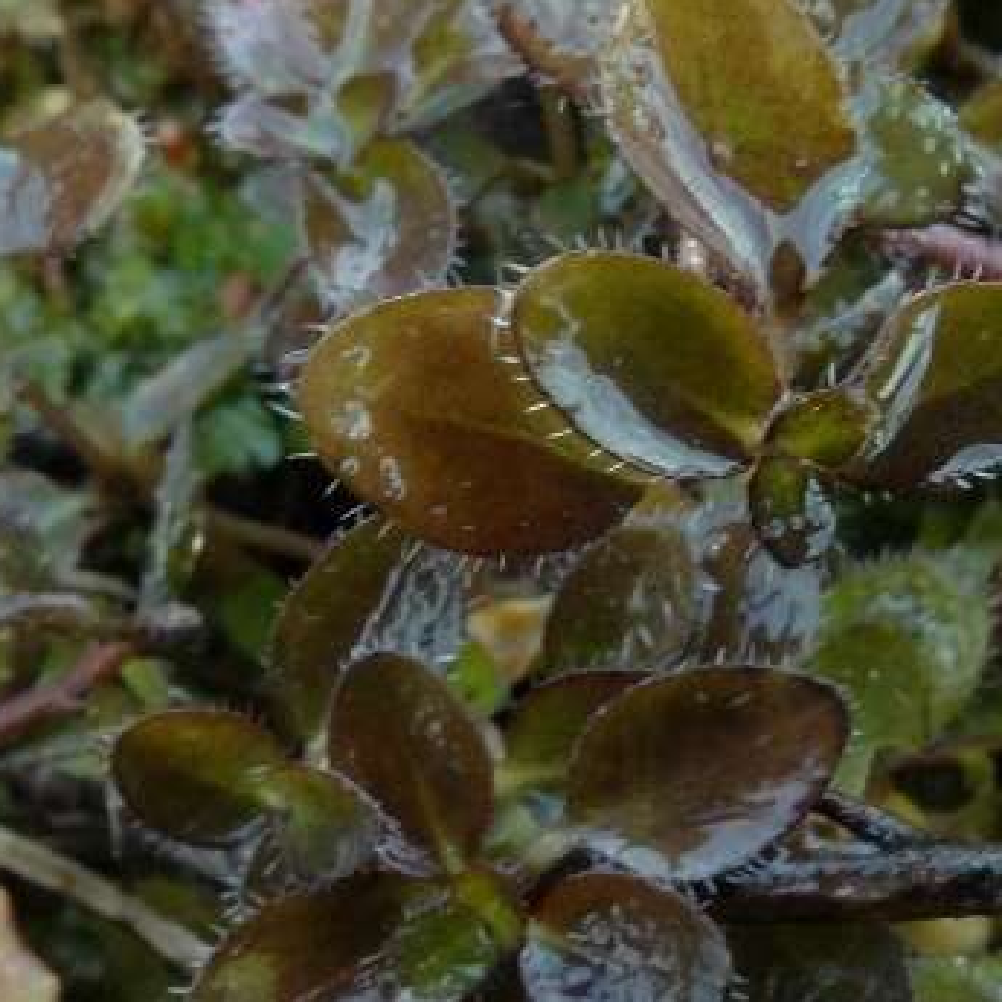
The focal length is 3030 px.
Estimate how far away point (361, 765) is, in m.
0.104
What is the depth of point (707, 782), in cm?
10.2
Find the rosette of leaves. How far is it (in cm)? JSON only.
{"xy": [663, 405], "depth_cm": 10.0}
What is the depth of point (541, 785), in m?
0.108
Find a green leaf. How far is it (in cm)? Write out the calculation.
Location: (451, 428)
Endpoints: (326, 335), (588, 538)
Size in pixels = sqrt((588 - 326)**2 + (538 - 335)**2) = 331 px
Actual size ~ 1.1 cm
Depth = focal length * actual size / size in pixels = 3030 * 1.1 / 331 = 10.1 cm
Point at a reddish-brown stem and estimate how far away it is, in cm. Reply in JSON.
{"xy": [10, 727], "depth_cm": 12.5}
